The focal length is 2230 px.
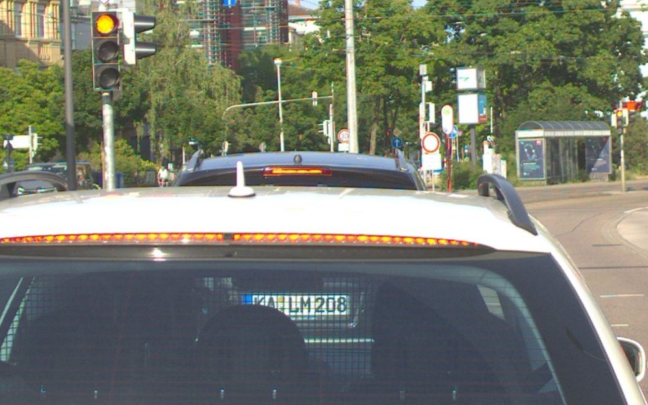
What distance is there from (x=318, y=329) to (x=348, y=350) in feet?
0.57

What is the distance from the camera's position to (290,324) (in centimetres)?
367

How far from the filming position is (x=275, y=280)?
12.0 feet

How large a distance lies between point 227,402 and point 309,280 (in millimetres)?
371

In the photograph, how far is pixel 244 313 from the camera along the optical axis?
142 inches

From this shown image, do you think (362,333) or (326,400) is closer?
(326,400)

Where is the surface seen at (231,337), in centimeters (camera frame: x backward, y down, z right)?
(-346, 21, -14)

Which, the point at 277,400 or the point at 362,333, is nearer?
the point at 277,400

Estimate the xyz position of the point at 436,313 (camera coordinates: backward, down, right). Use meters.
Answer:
(-3.60, 0.18, 0.18)

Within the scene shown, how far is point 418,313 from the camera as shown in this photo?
142 inches

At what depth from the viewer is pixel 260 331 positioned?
3.61m

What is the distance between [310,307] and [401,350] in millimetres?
183

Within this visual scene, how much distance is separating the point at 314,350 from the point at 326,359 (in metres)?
0.10

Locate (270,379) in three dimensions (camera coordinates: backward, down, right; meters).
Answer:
(-3.85, 0.30, -0.09)

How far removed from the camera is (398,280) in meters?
3.70

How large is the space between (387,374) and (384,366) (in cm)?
8

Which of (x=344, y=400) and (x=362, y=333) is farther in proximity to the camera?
(x=362, y=333)

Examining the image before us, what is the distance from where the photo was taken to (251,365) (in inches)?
138

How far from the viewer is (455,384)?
360 cm

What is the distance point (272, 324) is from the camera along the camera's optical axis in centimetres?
367

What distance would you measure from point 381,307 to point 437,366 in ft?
0.60
